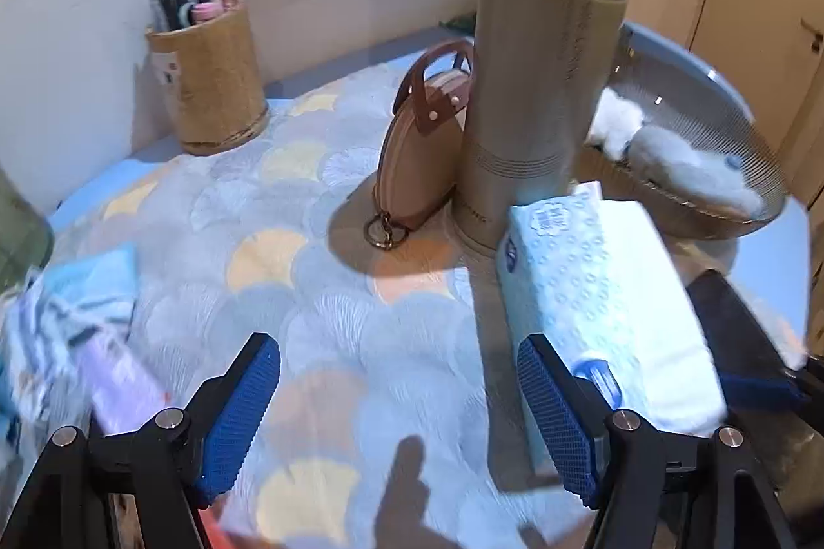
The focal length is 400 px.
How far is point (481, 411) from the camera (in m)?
0.18
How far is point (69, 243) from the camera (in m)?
0.25
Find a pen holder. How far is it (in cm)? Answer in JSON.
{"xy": [213, 82], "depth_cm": 27.3}
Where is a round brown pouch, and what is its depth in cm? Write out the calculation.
Location: (419, 146)
Opposite edges: (402, 242), (443, 42)
Size in pixels = √((443 − 402)² + (242 − 42)²) = 204 px
Real size ≈ 12.7 cm
Distance from the camera = focal length × real size ÷ size in pixels = 400 × 12.7 ÷ 204 = 24.9 cm
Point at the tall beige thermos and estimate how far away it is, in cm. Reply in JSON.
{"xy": [541, 82], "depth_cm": 15.5}
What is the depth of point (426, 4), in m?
0.49
